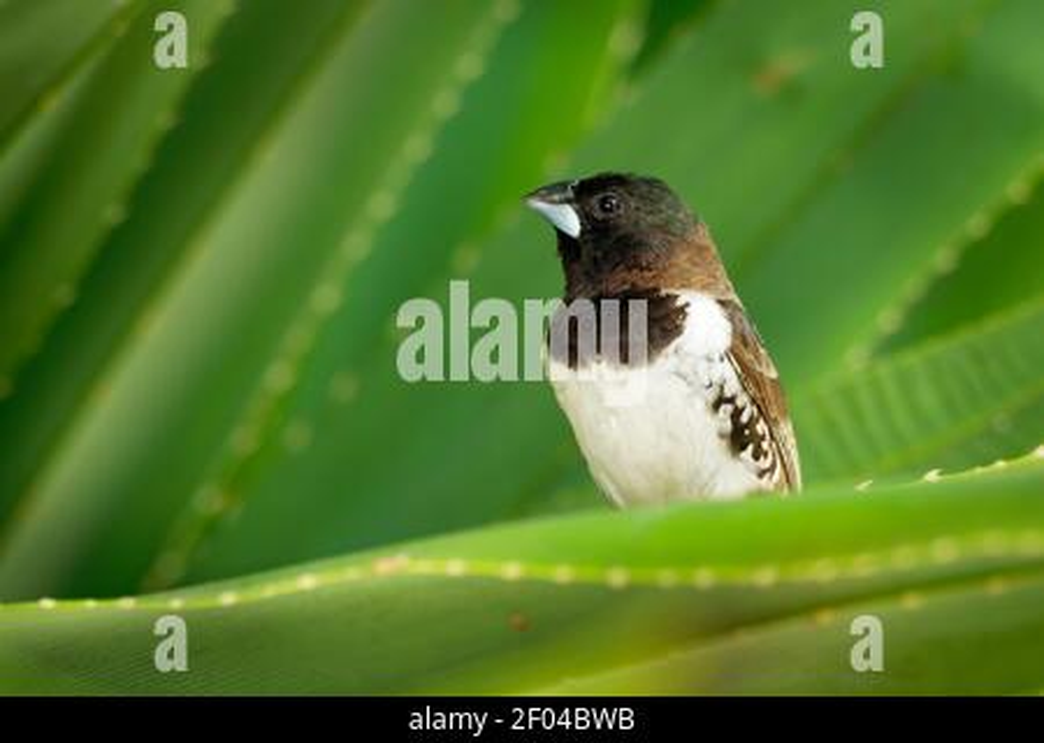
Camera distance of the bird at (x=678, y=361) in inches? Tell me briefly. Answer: Estimated at 15.6 inches.
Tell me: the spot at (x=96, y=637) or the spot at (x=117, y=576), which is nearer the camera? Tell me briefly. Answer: The spot at (x=96, y=637) is closest.
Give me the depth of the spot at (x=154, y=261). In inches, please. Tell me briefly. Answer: Maybe 12.1 inches.
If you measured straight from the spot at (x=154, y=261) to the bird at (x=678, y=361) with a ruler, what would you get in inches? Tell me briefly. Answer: About 4.2 inches apart.
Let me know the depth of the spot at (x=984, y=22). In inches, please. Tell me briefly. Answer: The depth is 13.3 inches.
